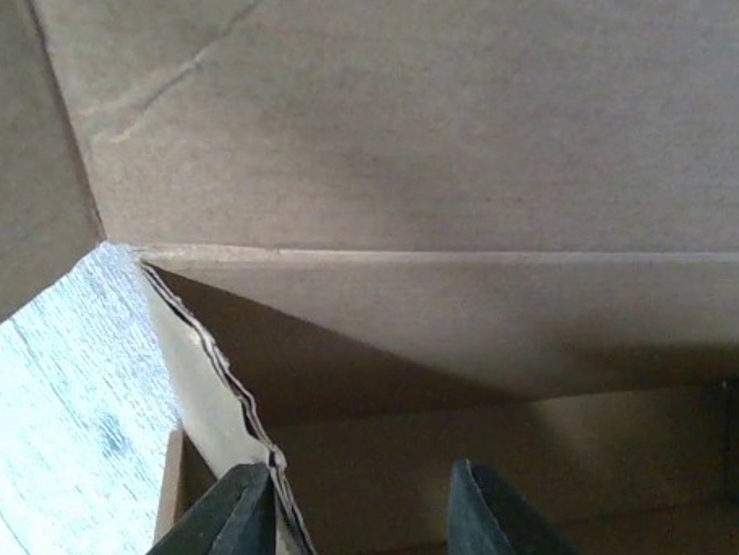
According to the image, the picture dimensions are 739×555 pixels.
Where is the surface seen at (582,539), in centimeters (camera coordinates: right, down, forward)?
(8.0, 9.9, 24.1)

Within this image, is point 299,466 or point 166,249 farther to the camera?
point 299,466

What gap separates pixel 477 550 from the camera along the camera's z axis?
0.266ft

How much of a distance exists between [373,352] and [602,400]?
15.5cm

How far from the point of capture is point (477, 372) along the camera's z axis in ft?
0.607

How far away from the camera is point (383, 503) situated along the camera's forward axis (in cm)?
24.5

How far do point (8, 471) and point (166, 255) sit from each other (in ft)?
0.649

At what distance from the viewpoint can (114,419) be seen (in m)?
0.242

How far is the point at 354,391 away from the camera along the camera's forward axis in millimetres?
196

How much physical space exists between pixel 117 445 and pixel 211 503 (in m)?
0.185

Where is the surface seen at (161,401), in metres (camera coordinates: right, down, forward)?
(-0.082, 0.049, 0.247)

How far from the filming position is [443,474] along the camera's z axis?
0.252 metres

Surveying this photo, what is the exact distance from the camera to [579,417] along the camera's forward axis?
264 mm

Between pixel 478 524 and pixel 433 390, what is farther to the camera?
pixel 433 390

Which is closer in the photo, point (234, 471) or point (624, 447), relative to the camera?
point (234, 471)

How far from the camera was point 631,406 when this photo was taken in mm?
269

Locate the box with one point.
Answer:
(483, 78)

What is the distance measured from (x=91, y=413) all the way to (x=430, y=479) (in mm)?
134
